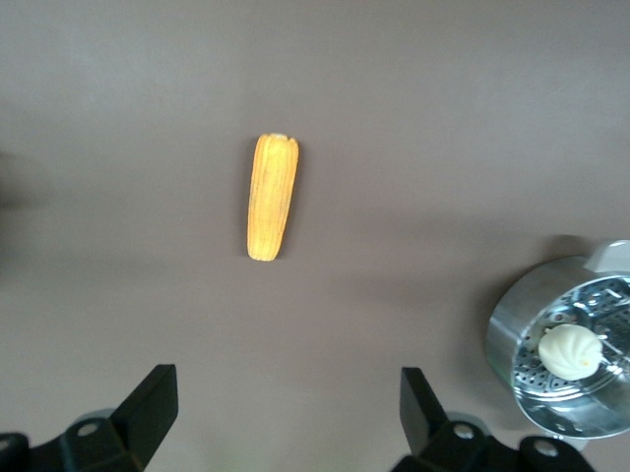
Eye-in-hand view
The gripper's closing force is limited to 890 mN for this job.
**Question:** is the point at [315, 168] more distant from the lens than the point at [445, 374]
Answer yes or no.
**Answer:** no

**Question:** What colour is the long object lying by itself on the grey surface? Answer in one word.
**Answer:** Yellow

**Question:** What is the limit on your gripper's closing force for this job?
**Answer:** The closing force limit is 890 mN.

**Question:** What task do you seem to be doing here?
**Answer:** It looks like a pick-and-place task of putting food items into the metal steamer pot.

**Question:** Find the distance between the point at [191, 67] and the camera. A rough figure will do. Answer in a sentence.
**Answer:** Along the camera's viewing axis, the point at [191, 67] is 444 millimetres out.

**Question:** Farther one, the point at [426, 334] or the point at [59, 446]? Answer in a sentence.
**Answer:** Between the point at [426, 334] and the point at [59, 446], the object deeper in the scene is the point at [426, 334].

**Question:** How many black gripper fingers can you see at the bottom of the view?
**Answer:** There are two black gripper fingers.

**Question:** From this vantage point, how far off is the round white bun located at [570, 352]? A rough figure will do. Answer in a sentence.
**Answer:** The camera's distance to the round white bun located at [570, 352] comes out to 527 millimetres.

